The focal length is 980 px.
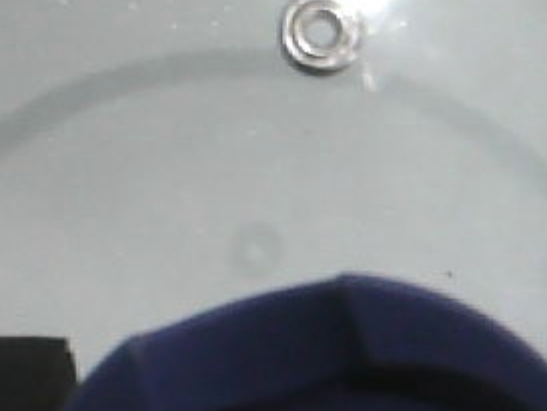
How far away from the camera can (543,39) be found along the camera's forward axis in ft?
0.65

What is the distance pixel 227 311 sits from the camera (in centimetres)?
8.2

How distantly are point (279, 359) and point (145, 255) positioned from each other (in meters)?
0.12

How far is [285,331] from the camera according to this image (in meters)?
0.08

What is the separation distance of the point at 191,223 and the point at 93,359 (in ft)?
0.11

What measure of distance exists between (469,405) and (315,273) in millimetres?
120

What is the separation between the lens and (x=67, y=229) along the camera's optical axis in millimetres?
196

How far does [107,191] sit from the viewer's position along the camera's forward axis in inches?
7.69

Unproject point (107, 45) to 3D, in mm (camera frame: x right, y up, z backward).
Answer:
(-32, 31, -192)

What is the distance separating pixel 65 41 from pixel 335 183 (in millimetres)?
60

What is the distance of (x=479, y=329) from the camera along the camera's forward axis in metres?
0.08

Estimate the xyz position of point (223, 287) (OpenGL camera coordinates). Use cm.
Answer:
(-1.0, -1.7, -19.9)

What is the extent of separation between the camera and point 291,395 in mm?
80

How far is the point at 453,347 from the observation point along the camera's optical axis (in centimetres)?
7.9

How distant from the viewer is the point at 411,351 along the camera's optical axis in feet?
0.26

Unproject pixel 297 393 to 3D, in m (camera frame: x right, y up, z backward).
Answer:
(0.002, -0.015, -0.080)
